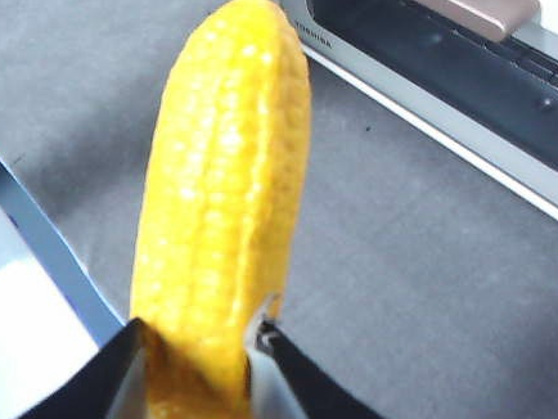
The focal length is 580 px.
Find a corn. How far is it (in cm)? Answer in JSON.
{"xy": [230, 147], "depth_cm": 11.6}
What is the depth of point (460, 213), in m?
0.44
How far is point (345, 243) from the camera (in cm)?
44.8
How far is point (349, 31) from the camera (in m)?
0.48
